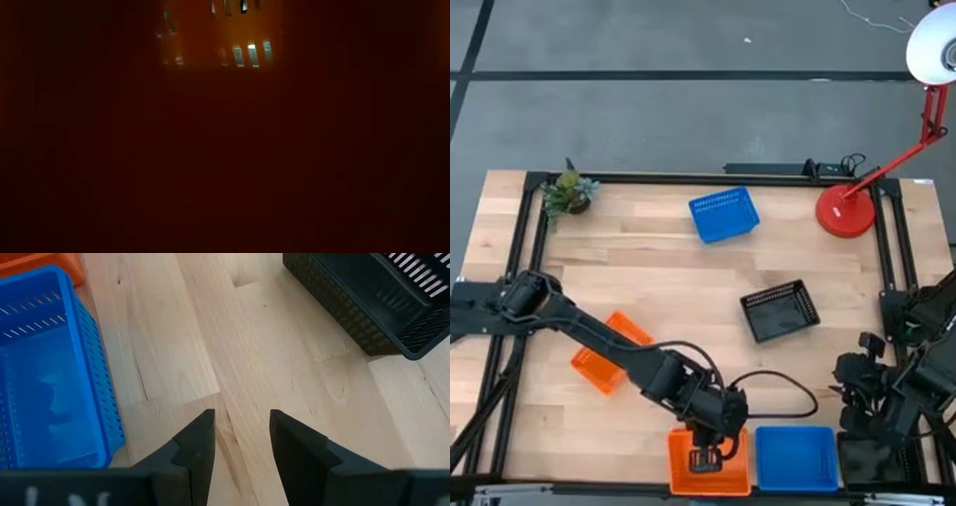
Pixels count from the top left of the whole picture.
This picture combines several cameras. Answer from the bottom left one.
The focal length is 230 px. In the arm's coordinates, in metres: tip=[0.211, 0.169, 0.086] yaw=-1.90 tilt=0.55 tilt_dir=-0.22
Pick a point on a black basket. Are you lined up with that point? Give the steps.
Black basket: pixel (379, 295)
Going straight down, the gripper lands at: (242, 421)
Error right in the image ~ 0.141 m
Error up in the image ~ 0.128 m
Image right, in the arm's axes = (cos(yaw), sin(yaw)) = (cos(-1.90), sin(-1.90)) = (-0.323, -0.946)
Image up, in the arm's axes = (-sin(yaw), cos(yaw)) = (0.946, -0.323)
Move = error right * image right + error up * image up = 0.141 * (-0.323, -0.946) + 0.128 * (0.946, -0.323) = (0.076, -0.175) m
Target = tip + move = (0.211, 0.169) + (0.076, -0.175) = (0.287, -0.006) m
Length of the move = sqrt(0.076**2 + (-0.175)**2) = 0.191 m
Lined up (within 0.02 m)? 0.191 >= 0.02, so no
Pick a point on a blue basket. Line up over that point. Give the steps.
Blue basket: pixel (42, 380)
Going straight down, the gripper lands at: (242, 421)
Error right in the image ~ -0.192 m
Error up in the image ~ 0.038 m
Image right, in the arm's axes = (cos(yaw), sin(yaw)) = (cos(-1.90), sin(-1.90)) = (-0.323, -0.946)
Image up, in the arm's axes = (-sin(yaw), cos(yaw)) = (0.946, -0.323)
Move = error right * image right + error up * image up = -0.192 * (-0.323, -0.946) + 0.038 * (0.946, -0.323) = (0.098, 0.169) m
Target = tip + move = (0.211, 0.169) + (0.098, 0.169) = (0.309, 0.338) m
Length of the move = sqrt(0.098**2 + 0.169**2) = 0.195 m
Already lined up (within 0.02 m)? 0.195 >= 0.02, so no
